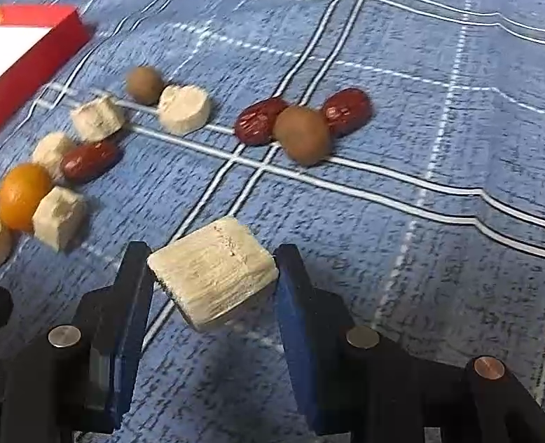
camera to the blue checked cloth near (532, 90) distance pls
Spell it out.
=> Twenty centimetres
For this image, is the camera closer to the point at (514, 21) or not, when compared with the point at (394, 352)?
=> Nope
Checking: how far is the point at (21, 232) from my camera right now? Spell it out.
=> Nineteen centimetres
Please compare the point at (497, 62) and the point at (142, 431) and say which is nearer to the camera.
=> The point at (142, 431)
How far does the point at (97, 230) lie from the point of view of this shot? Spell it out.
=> Eighteen centimetres
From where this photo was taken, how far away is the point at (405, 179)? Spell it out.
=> Eighteen centimetres
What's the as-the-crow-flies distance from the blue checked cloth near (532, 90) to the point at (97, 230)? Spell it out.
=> Twenty-four centimetres
